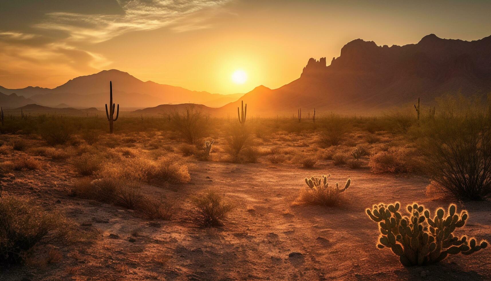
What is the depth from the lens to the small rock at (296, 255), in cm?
562.9
